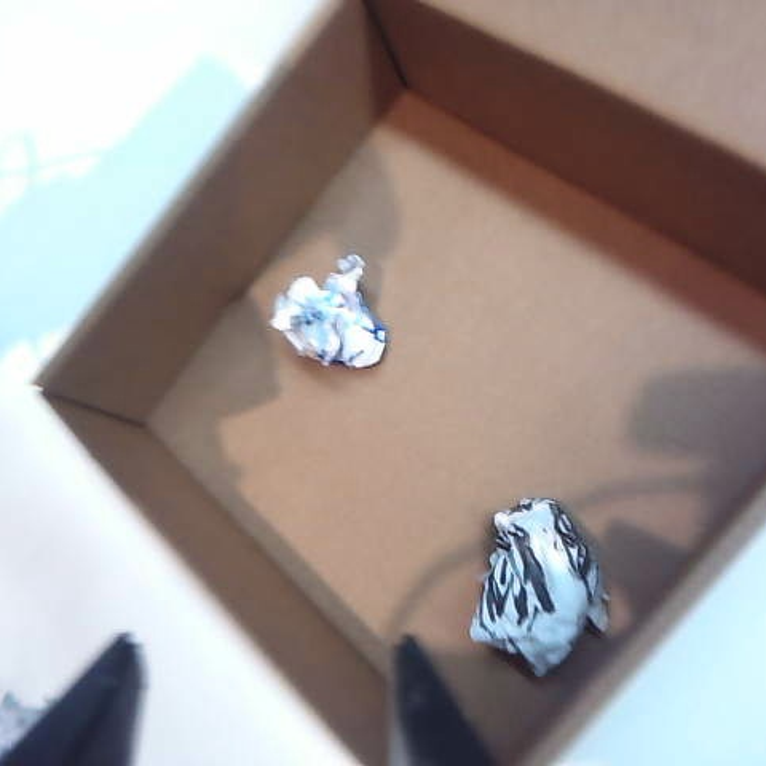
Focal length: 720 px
With respect to the gripper, is the box located at (605, 288) located on the left or on the right?
Options: left | right
right
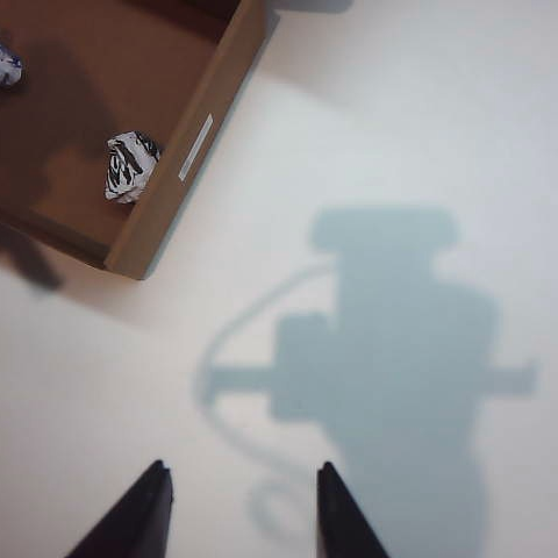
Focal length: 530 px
With respect to the gripper, is the box located at (115, 66) located on the left or on the right?
Options: right | left
left
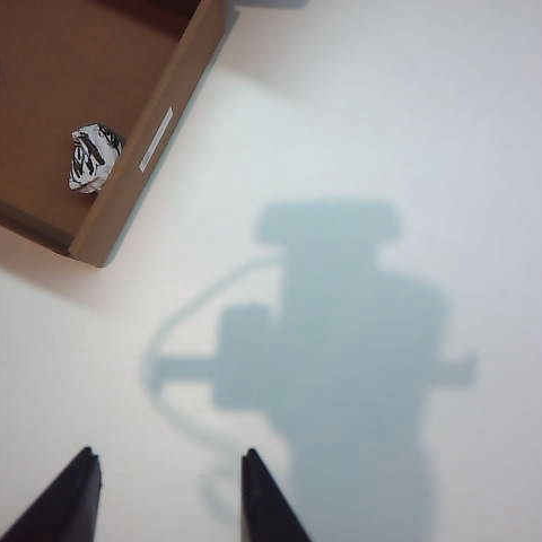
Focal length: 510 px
With respect to the gripper, is the box located at (120, 64) located on the left or on the right?
Options: left | right
left
